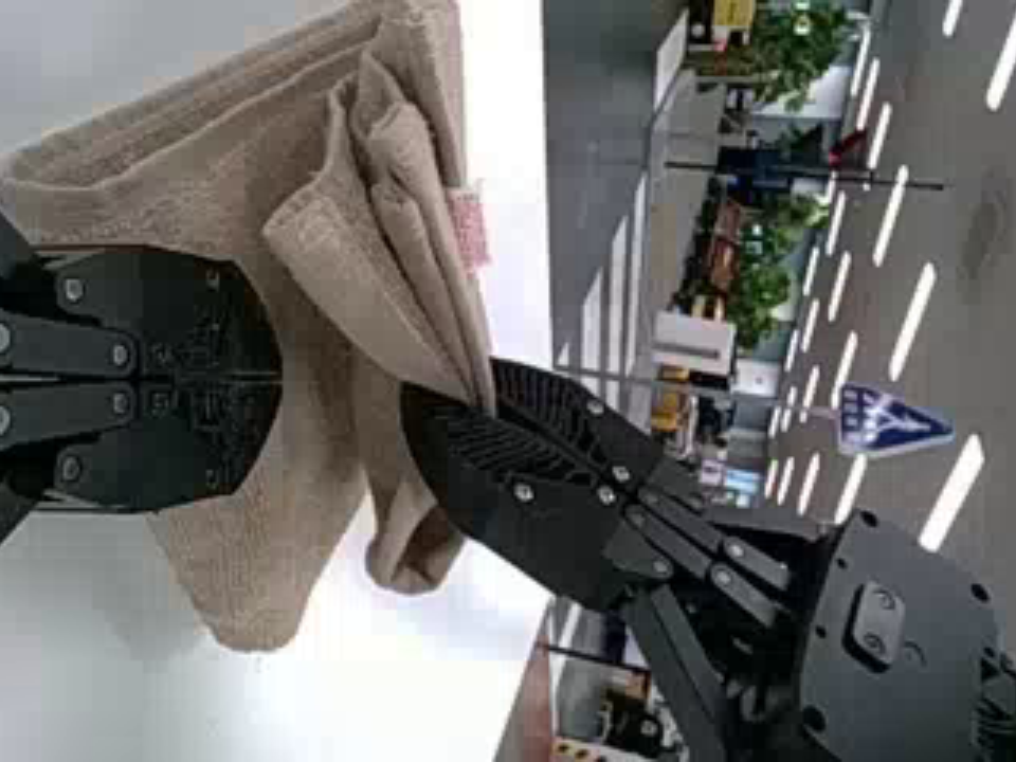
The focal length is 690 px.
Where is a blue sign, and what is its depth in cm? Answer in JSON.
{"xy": [887, 427], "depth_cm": 312.5}
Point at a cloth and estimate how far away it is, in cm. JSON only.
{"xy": [280, 166], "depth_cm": 19.4}
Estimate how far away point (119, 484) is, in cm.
13.3
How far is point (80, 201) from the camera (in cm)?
16.4
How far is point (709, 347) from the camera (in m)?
7.663
